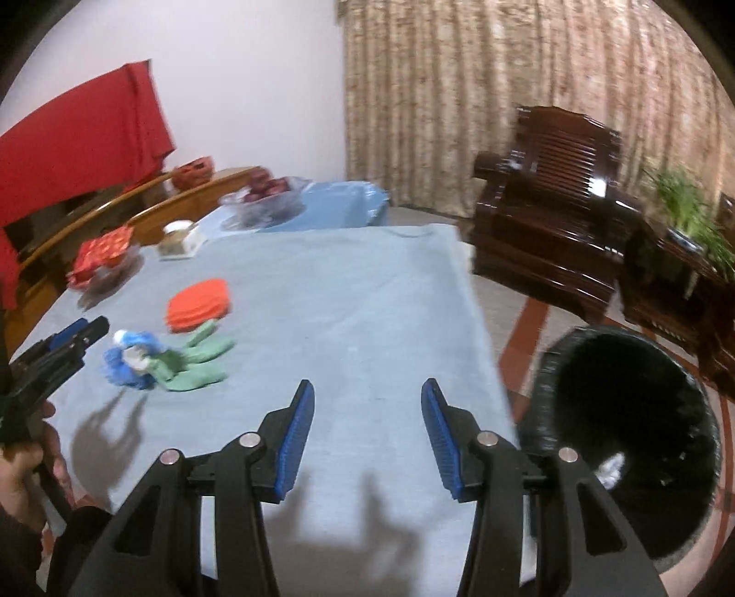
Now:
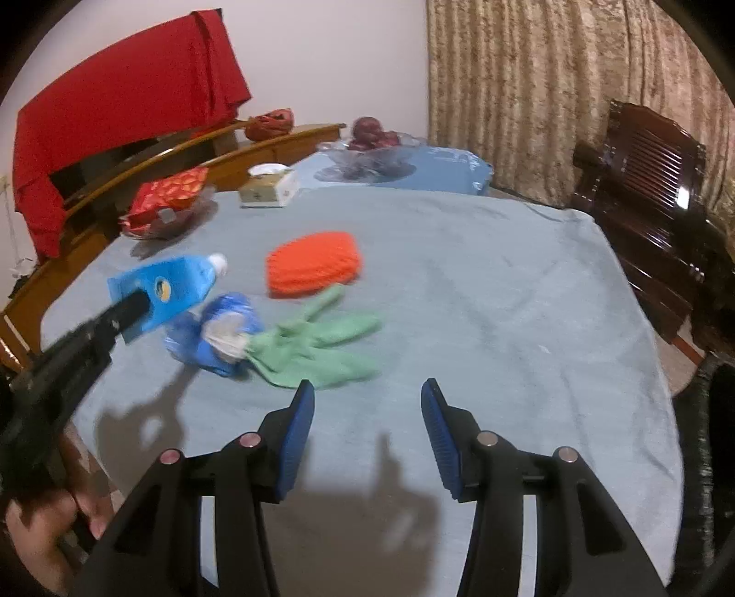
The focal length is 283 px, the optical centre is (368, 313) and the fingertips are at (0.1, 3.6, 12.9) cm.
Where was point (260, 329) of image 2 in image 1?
[157, 353]
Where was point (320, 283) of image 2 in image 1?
[200, 319]
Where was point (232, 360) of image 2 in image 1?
[141, 375]
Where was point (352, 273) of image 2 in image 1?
[222, 309]
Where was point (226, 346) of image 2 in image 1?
[136, 365]
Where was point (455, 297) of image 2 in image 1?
[292, 318]
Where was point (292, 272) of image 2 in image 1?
[182, 313]
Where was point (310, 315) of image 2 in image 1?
[191, 342]
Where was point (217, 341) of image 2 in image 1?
[130, 362]
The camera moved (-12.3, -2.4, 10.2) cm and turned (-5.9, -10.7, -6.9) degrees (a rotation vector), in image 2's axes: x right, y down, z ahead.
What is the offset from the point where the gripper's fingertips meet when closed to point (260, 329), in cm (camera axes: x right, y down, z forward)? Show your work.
Same point in image 1: (157, 353)
Lens distortion: too large to triangulate
Depth ~ 26.6 cm
Right of the camera ~ -10.7 cm
Down from the camera ~ 1.7 cm
From the fingertips = (right, down, depth) - fingertips = (-10.7, 1.7, 26.6) - (0.1, 3.6, 12.9) = (-10.8, -1.9, 13.7) cm
Between the fingers? no
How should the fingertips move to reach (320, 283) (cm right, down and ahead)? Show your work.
Same point in image 1: (200, 319)
Lens distortion: too large to triangulate
Depth ~ 31.2 cm
Right of the camera = (x - centre x) * depth / focal length = (320 - 368) * 31.2 / 283 = -5.3 cm
Down from the camera = (y - centre y) * depth / focal length = (283 - 313) * 31.2 / 283 = -3.3 cm
From the fingertips = (right, down, depth) - fingertips = (-5.3, -3.3, 31.2) - (0.1, 3.6, 12.9) = (-5.4, -6.9, 18.3) cm
Between the fingers? no
